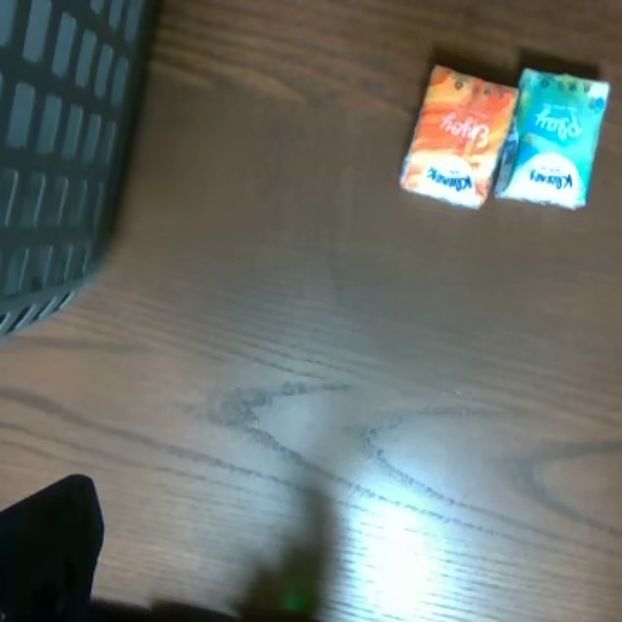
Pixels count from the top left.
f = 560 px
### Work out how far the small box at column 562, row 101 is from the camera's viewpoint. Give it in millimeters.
Somewhere near 324 millimeters.

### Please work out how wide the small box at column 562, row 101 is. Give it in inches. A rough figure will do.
Probably around 2 inches.

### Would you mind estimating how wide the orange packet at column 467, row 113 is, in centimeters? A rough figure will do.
Close to 5 centimeters.

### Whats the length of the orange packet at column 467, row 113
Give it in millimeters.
That's around 72 millimeters.

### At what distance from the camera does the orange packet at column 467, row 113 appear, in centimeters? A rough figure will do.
It's roughly 33 centimeters from the lens.

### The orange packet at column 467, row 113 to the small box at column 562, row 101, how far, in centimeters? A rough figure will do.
Around 5 centimeters.

